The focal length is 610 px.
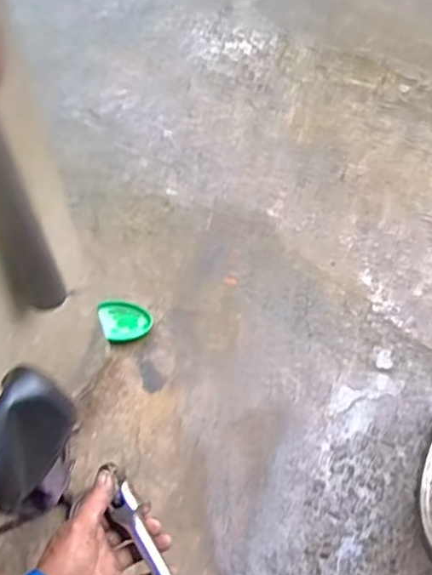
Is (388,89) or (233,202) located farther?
(388,89)

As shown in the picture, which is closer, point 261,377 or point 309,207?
point 261,377

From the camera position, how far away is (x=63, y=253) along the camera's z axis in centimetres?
113.9

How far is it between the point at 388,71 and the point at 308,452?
1.474 m

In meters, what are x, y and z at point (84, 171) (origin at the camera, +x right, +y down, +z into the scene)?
(-0.402, -0.349, 1.933)

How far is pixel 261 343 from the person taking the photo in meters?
1.647

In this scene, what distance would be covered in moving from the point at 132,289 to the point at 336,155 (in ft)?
2.753

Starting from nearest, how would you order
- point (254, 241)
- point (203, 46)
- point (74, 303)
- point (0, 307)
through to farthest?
1. point (0, 307)
2. point (74, 303)
3. point (254, 241)
4. point (203, 46)

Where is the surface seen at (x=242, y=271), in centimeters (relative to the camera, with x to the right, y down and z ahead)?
(7.8, -4.2, 179.6)

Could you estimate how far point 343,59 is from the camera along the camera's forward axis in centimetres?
228.7

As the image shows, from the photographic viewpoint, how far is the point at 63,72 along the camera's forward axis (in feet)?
7.479

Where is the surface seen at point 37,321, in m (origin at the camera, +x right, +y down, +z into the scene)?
(-0.347, 0.068, 1.192)

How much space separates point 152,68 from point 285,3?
21.96 inches

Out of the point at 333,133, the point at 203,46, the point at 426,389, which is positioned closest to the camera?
the point at 426,389

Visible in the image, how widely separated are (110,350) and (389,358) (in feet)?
2.473

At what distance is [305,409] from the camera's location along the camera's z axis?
5.029 feet

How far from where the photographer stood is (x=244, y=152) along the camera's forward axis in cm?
207.3

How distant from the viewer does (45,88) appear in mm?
2201

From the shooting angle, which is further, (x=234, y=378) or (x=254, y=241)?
(x=254, y=241)

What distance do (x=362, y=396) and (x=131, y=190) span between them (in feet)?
3.207

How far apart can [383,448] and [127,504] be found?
1109mm

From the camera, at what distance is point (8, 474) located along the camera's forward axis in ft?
2.945

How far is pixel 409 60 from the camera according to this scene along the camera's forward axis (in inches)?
89.96
